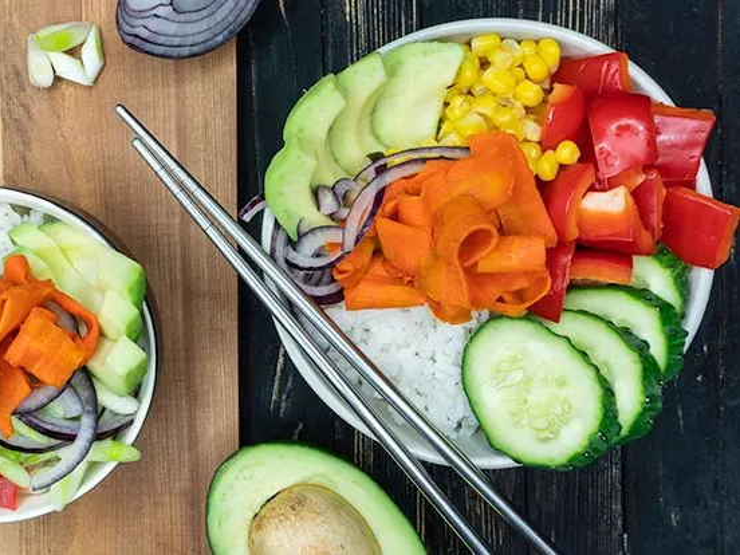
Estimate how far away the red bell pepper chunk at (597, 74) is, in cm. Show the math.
Endpoints: (553, 80), (628, 71)
Physical span ≈ 2.6 cm
Span in the image = √((628 - 553)² + (80 - 71)²) = 76 px
Focal length ≈ 1650 px
Depth = focal length × physical span / span in the image = 1650 × 2.6 / 76 = 56.4 cm
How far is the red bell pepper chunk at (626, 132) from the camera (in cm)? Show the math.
Endpoints: (608, 93), (608, 181)
Physical span ≈ 2.9 cm
Span in the image = 181 - 93 = 88 px
Depth = focal length × physical span / span in the image = 1650 × 2.9 / 88 = 54.4 cm
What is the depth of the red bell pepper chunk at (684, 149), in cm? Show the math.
Endpoints: (683, 107), (683, 185)
Physical span ≈ 2.6 cm
Span in the image = 185 - 107 = 78 px
Depth = focal length × physical span / span in the image = 1650 × 2.6 / 78 = 55.0 cm
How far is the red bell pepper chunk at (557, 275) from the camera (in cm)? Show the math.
Endpoints: (568, 242), (543, 319)
Physical span ≈ 2.7 cm
Span in the image = √((568 - 543)² + (319 - 242)²) = 81 px
Depth = focal length × physical span / span in the image = 1650 × 2.7 / 81 = 55.0 cm
